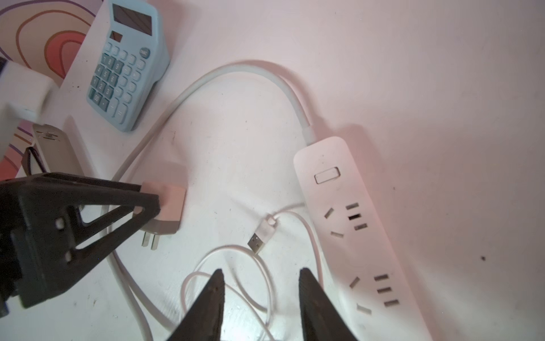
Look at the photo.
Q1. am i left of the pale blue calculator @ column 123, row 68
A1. No

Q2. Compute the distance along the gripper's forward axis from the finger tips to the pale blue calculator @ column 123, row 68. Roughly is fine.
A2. 21 cm

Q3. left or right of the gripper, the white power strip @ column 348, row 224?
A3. Right

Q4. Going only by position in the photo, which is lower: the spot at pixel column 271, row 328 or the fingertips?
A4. The spot at pixel column 271, row 328

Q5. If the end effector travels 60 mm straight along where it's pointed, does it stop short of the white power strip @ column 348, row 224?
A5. No

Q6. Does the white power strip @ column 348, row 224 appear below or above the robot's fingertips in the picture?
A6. Above

